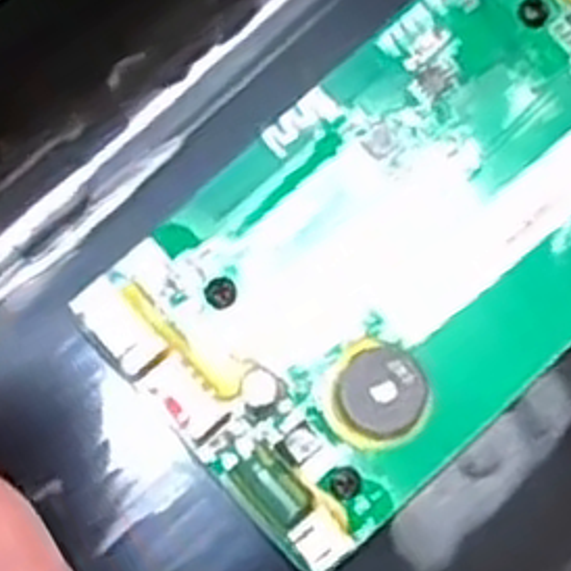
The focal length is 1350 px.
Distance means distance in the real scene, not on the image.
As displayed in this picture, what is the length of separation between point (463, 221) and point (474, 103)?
2.0cm

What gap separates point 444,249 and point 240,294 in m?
0.035

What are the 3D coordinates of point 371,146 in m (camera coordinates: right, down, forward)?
(0.014, -0.023, 0.228)

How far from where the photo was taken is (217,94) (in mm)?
235

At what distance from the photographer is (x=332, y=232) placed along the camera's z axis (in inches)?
8.89

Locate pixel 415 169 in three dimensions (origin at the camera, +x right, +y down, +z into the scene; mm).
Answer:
(22, -19, 228)

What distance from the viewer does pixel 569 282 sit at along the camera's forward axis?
0.224 metres

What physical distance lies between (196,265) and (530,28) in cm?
7.0

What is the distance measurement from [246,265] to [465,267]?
0.119 feet

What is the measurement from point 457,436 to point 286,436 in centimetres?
2.8

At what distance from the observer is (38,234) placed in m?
0.227

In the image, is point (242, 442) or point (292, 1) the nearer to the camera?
point (242, 442)

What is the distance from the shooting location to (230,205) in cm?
22.5

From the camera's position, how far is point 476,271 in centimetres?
22.5

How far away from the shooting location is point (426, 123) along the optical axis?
22.9cm

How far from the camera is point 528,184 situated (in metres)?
0.228

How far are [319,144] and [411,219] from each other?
0.065ft

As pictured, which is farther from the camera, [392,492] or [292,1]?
[292,1]

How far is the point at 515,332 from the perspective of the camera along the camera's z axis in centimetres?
22.3

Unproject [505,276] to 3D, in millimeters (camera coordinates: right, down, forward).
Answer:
(36, -1, 226)
